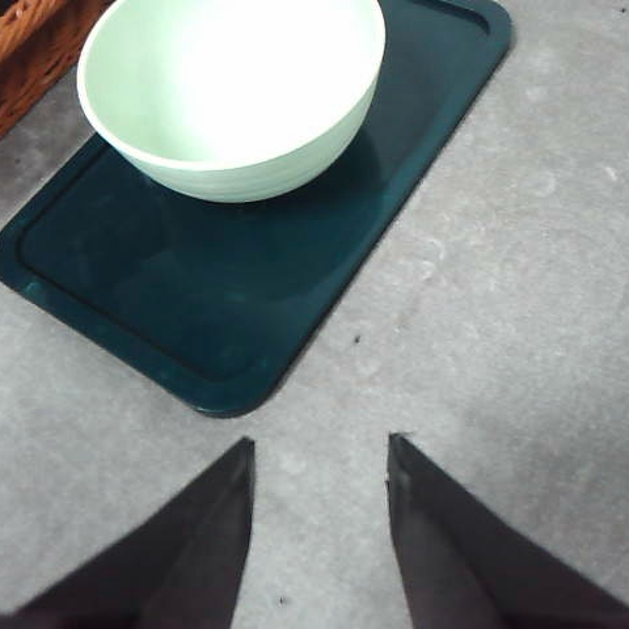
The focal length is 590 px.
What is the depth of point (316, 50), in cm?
29.3
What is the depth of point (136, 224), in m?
0.294
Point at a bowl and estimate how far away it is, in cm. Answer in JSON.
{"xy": [231, 98], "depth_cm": 30.7}
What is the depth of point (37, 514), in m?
0.240
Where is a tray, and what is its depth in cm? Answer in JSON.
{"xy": [207, 295], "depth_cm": 27.1}
